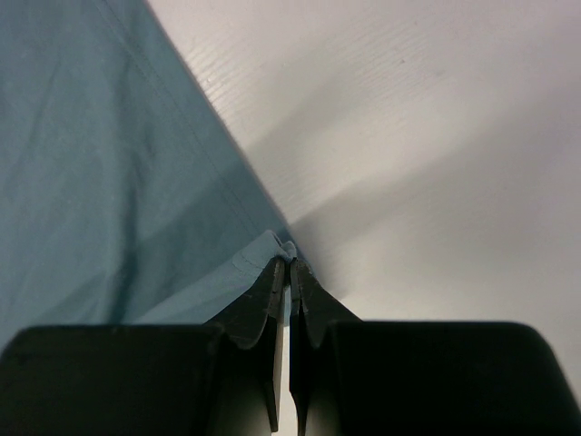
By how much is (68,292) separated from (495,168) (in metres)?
0.310

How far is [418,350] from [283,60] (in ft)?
0.656

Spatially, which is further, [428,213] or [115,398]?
[428,213]

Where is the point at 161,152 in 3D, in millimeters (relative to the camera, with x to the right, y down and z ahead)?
(-81, -41, 229)

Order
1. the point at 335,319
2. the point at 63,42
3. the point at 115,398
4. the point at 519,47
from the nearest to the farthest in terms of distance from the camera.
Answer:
the point at 115,398, the point at 335,319, the point at 519,47, the point at 63,42

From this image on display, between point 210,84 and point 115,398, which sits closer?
point 115,398

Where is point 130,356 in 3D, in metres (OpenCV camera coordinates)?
(-0.014, 0.013, 0.032)

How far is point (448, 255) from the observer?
0.229 m

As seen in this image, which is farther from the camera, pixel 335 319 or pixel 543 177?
pixel 543 177

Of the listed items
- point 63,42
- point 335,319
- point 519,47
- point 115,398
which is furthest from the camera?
point 63,42

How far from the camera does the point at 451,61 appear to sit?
19.4 centimetres

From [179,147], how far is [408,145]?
141mm

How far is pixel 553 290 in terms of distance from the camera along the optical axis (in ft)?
0.749

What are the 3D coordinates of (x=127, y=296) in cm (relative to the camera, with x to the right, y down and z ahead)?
(-12.1, 6.0, 26.8)

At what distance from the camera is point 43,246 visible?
0.262 metres

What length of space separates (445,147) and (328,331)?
0.660 feet

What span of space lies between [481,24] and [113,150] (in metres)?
0.228

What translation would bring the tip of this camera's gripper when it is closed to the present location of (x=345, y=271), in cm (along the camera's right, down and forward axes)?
(3.9, 1.6, 9.1)

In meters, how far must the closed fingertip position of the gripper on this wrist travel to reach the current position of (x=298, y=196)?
0.086

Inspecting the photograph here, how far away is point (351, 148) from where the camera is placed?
0.215m

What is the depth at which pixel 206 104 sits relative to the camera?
216 mm

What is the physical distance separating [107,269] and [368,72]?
0.224 meters

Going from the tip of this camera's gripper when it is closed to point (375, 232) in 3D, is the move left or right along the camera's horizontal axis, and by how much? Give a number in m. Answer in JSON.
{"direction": "right", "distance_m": 0.056}

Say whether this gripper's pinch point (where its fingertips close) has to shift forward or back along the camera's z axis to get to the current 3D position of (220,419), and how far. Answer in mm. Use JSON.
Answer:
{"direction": "back", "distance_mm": 113}

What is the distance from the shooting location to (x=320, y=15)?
0.195 meters

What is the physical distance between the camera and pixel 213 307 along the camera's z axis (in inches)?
9.87

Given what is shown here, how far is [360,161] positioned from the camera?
0.216m
